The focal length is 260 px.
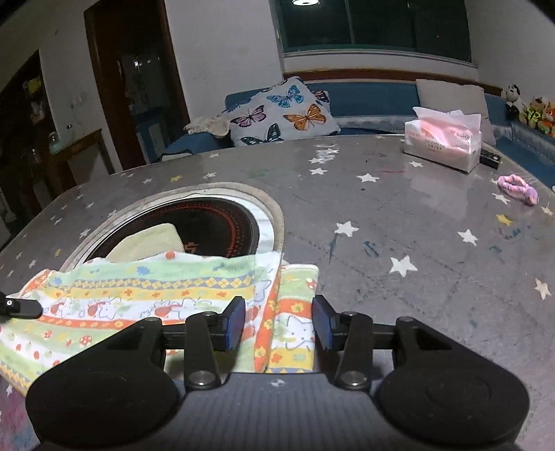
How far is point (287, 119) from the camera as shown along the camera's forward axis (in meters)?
1.369

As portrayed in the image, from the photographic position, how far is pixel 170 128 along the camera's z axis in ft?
10.713

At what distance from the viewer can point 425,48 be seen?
68.79 inches

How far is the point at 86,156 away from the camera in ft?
6.755

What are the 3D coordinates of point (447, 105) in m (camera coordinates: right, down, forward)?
(1.154, -0.913, 1.301)

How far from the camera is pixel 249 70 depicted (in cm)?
161.3

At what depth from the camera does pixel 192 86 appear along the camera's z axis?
5.554 ft

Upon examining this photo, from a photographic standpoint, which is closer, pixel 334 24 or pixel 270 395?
pixel 270 395

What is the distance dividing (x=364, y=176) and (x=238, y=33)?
1843mm

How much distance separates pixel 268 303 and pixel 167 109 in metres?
3.931

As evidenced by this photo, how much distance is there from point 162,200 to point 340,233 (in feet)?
0.913

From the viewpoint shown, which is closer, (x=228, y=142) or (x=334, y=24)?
(x=228, y=142)

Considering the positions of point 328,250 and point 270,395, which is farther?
point 328,250

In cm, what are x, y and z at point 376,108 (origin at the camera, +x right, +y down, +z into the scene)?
(68.2, -91.0, 153.3)

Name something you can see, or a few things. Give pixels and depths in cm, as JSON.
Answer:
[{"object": "patterned towel", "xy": [146, 295], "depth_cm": 18.7}, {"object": "starred table", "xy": [399, 208], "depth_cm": 25.5}, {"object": "round cooktop", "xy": [215, 222], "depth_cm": 29.4}]

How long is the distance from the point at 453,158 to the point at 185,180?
1.431ft

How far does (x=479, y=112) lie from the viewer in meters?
1.244

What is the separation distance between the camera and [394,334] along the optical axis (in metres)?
0.082
